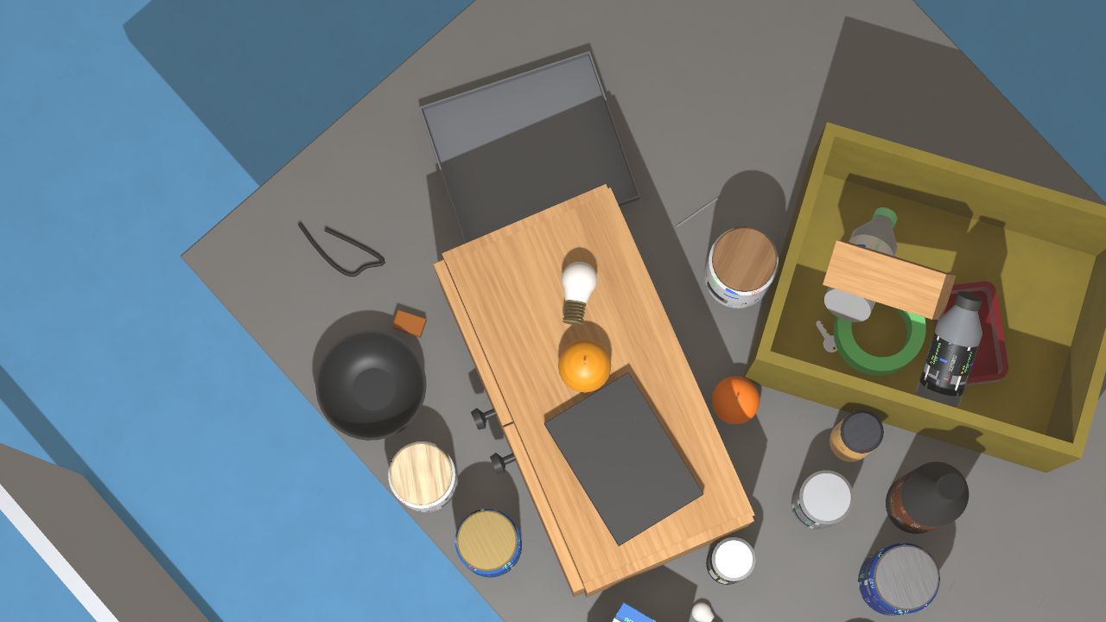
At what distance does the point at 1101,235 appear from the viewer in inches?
120.02

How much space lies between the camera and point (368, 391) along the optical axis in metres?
3.148

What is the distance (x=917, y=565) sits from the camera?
2970 millimetres

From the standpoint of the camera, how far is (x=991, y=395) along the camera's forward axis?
314.3 cm

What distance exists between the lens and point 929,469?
2927mm

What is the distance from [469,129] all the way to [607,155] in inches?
7.15

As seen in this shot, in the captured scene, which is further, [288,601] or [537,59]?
[288,601]

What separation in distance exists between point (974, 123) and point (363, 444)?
0.888 m

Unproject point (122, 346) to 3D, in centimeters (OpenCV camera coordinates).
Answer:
(-68.2, 5.7, 392.0)

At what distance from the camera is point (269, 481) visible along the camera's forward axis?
3.888m

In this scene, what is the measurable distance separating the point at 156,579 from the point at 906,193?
1.290 m

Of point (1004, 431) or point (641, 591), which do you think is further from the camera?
point (641, 591)

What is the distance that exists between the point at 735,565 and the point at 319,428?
1.095 metres

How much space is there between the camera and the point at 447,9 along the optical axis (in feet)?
13.104

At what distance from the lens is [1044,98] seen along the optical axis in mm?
3966

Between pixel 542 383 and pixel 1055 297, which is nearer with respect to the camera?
pixel 542 383

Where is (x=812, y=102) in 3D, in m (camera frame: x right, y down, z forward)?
(0.336, -0.270, 3.202)

